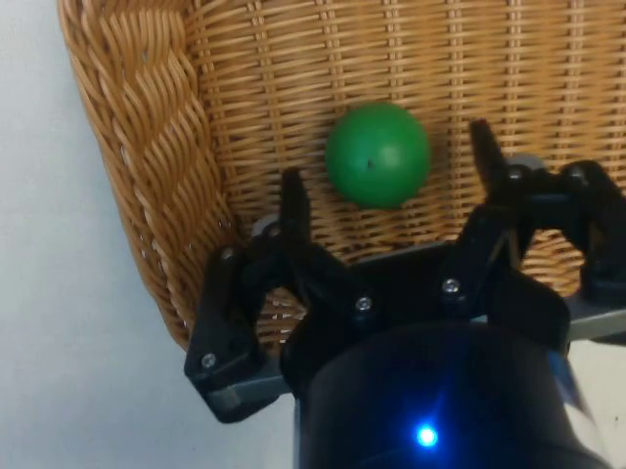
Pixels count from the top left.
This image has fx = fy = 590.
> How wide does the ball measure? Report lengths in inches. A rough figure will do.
About 2 in
